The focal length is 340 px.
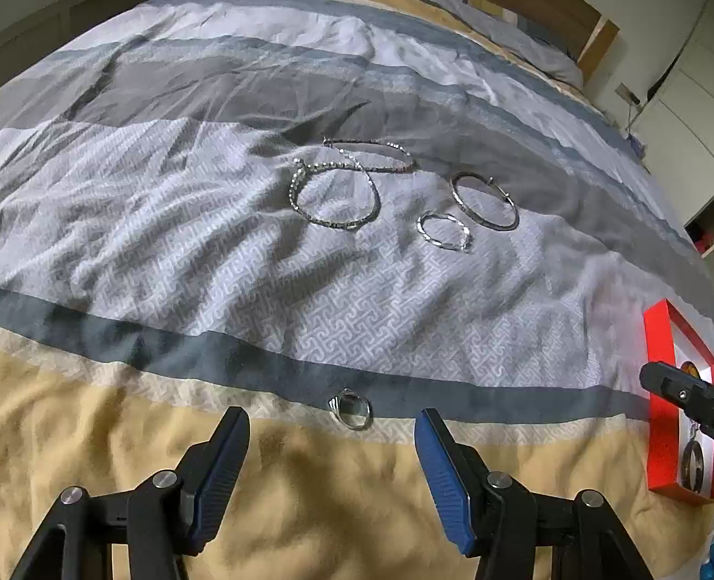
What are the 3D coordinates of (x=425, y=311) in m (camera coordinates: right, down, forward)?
(0.040, 0.012, 0.193)

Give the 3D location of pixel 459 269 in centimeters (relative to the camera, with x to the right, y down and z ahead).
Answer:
(6.8, -1.5, 21.7)

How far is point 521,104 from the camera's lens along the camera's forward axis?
0.53 meters

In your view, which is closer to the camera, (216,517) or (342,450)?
(216,517)

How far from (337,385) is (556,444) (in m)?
0.14

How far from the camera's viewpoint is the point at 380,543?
0.374 feet

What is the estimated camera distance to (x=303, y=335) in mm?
167

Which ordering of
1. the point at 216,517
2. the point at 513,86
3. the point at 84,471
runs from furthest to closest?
1. the point at 513,86
2. the point at 84,471
3. the point at 216,517

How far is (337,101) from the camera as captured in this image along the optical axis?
0.991ft

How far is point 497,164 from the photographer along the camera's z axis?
0.32m

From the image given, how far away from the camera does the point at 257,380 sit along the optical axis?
147mm

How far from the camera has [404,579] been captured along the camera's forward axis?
0.350 ft

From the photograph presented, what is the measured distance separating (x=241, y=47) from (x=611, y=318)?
533 mm

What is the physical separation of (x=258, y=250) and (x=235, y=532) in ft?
0.46

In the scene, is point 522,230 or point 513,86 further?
point 513,86

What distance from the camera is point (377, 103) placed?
12.66 inches

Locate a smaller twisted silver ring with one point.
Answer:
[446, 231]

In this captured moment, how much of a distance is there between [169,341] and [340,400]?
0.09 m

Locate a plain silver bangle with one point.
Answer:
(484, 200)
